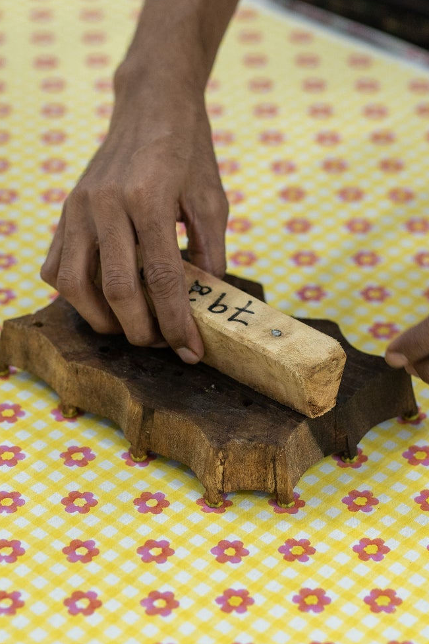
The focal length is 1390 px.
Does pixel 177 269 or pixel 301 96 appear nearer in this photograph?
pixel 177 269

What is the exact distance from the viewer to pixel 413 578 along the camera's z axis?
0.97 metres

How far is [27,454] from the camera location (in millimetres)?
1066

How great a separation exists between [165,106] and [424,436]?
0.35 m

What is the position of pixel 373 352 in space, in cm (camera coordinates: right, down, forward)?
(13, 2, 117)

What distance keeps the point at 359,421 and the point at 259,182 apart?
375 mm

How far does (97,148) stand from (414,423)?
467 millimetres

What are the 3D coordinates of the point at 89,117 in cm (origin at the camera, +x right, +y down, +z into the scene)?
(-13, -21, 144)

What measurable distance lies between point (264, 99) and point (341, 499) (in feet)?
1.88

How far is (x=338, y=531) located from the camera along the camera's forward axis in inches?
39.6

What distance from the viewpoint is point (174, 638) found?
0.93 metres

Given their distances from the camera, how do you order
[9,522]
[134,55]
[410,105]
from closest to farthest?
1. [9,522]
2. [134,55]
3. [410,105]

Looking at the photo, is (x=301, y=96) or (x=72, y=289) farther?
(x=301, y=96)

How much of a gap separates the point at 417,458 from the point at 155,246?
0.85 feet

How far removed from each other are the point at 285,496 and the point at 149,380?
14cm

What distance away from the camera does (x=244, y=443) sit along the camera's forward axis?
0.99 m

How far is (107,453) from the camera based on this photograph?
1069mm

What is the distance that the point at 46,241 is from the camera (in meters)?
1.28

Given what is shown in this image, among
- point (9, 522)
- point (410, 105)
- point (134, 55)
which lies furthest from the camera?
point (410, 105)

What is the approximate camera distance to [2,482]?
3.42 ft

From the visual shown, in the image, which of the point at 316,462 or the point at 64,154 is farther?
the point at 64,154

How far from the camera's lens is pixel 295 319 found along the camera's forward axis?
3.43ft

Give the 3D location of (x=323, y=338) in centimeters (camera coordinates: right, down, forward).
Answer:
(8, 1, 101)
